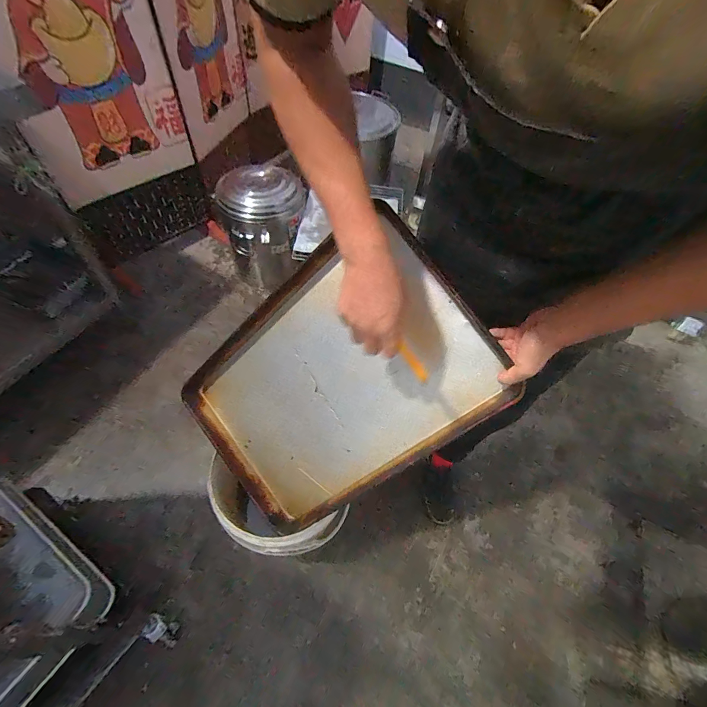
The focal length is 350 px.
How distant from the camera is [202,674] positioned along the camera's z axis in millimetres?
835

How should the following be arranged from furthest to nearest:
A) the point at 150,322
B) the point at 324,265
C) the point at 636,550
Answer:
1. the point at 150,322
2. the point at 636,550
3. the point at 324,265

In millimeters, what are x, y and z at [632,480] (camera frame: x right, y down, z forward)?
(1025, 466, 1269)

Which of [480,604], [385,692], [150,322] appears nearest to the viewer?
[385,692]

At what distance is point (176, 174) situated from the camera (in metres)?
1.520

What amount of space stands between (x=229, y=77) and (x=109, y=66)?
55.9 cm

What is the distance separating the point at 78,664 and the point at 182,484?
0.467m

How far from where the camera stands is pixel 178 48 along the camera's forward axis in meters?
1.262

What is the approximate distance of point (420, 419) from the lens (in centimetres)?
64.7

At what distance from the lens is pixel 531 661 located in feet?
2.951

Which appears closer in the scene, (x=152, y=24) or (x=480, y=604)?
(x=480, y=604)

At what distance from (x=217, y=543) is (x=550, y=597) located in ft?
3.163

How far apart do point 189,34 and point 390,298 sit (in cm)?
150.9

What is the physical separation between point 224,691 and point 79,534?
54.8 centimetres

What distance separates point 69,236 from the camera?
1269 millimetres

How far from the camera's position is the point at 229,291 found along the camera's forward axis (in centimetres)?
154.3

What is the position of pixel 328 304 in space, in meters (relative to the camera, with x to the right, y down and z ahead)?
(-0.048, -0.095, 0.693)

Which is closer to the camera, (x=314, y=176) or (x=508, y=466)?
(x=314, y=176)

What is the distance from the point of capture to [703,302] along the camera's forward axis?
1.160ft

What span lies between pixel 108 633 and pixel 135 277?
124.9 cm

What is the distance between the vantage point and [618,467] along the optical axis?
128.6 centimetres

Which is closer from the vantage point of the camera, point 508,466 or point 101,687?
point 101,687

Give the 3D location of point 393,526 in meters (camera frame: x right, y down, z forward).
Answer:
(0.122, 0.525, 1.070)
